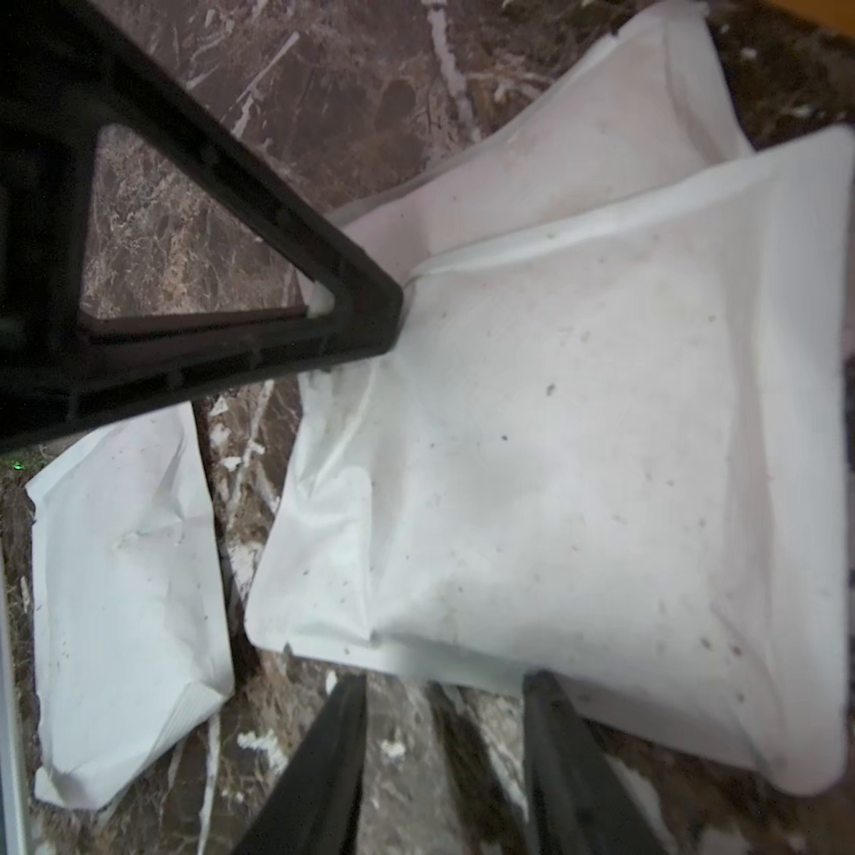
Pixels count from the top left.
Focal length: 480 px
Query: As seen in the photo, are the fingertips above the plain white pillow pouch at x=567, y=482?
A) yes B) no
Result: B
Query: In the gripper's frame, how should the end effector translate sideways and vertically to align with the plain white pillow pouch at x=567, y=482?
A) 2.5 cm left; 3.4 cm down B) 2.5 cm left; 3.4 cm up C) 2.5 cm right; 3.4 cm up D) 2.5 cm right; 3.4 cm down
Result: C
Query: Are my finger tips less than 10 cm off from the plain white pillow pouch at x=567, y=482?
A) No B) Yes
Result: B
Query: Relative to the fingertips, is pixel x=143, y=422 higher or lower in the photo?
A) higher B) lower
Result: A
